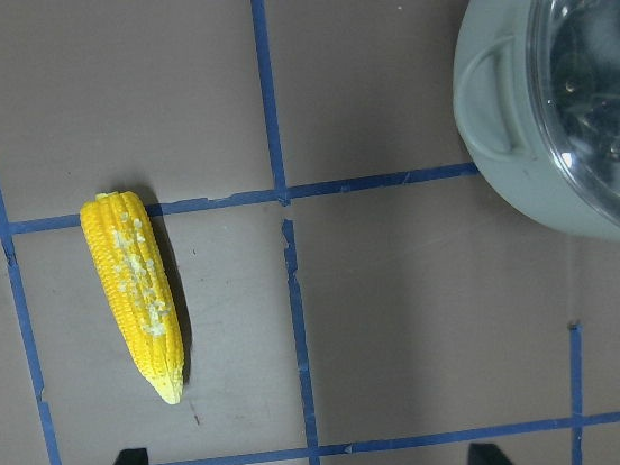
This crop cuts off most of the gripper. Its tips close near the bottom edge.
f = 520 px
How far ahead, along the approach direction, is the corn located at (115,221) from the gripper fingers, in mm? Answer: around 243 mm
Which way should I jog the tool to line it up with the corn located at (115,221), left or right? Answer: left
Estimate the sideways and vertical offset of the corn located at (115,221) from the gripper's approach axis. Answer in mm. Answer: left: 127 mm, up: 68 mm
